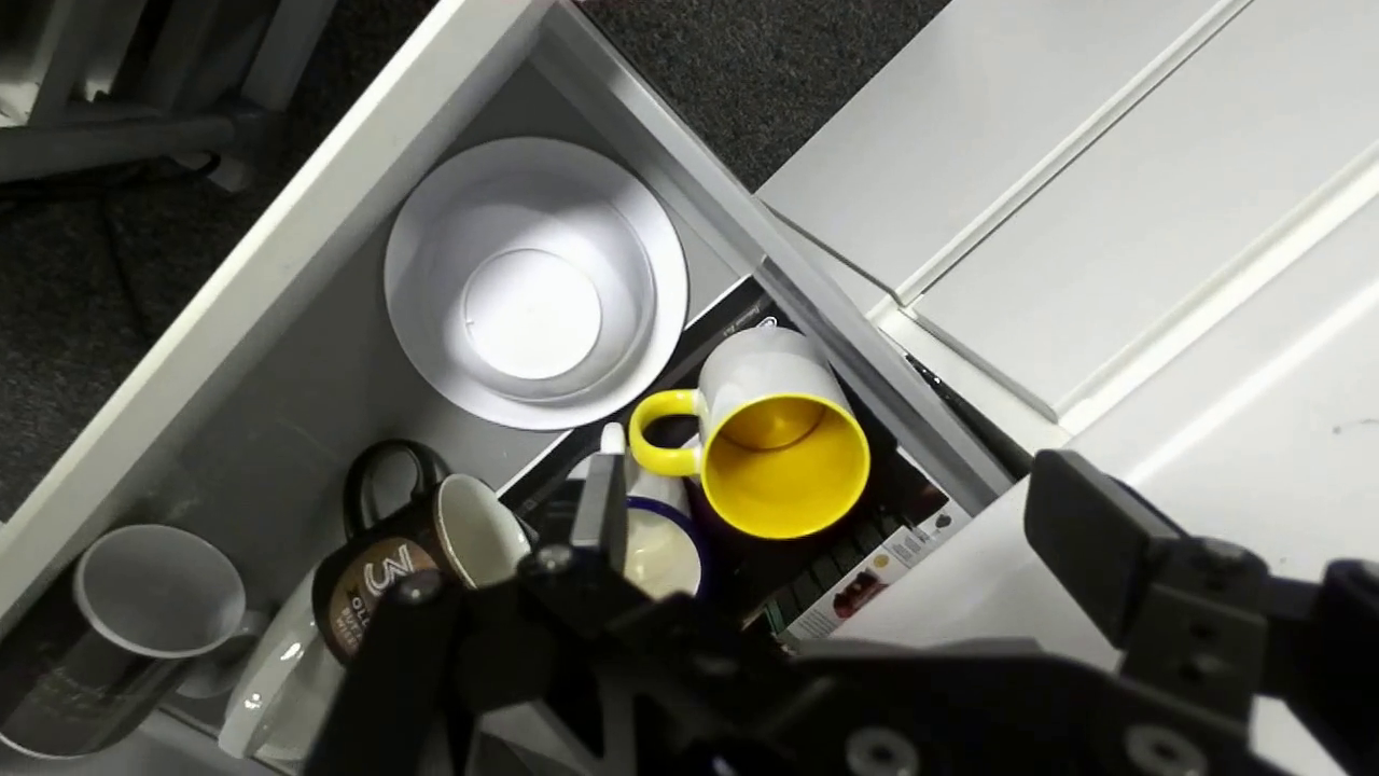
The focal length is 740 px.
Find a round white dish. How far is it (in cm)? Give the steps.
Pixel: (534, 287)
Edge pixels: (392, 230), (678, 337)
Apparent span = sqrt((678 - 392)^2 + (337 - 230)^2) = 305 px
Actual span ≈ 16.6 cm
Depth = focal length * actual span / apparent span = 740 * 16.6 / 305 = 40.3 cm
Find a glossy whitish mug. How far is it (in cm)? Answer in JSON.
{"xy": [275, 678], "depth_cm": 40.2}
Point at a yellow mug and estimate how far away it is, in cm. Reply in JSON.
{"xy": [766, 425], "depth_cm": 44.0}
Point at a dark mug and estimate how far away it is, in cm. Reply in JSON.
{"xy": [107, 663], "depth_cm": 38.1}
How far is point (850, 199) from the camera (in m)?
0.68
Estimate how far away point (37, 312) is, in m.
1.09
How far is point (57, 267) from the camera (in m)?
1.07
